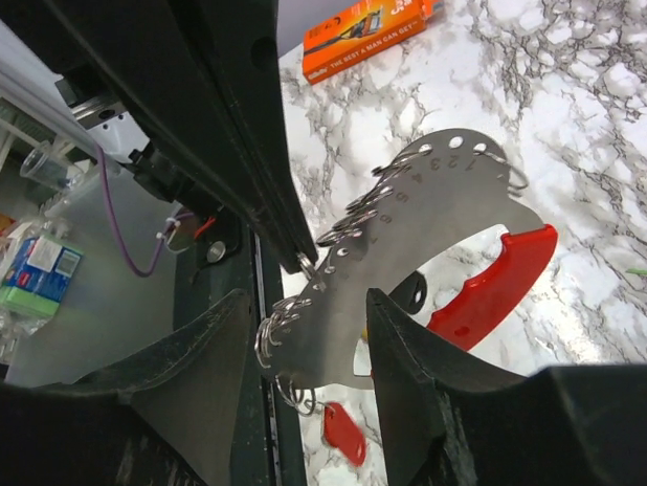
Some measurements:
Prompt: In terms of depth, which comes first from the camera: point (51, 6) or point (244, 71)? Reply in plain English.
Response: Pretty sure it's point (51, 6).

Prompt: please estimate depth for point (348, 341)
(Unit: meters) Roughly is fine. Reply in plain English.
Response: 0.19 m or so.

Prompt: how far away is point (490, 340) from the camera in this shot
(Unit: meters) Roughly is fine. Reply in plain English.
Response: 0.31 m or so.

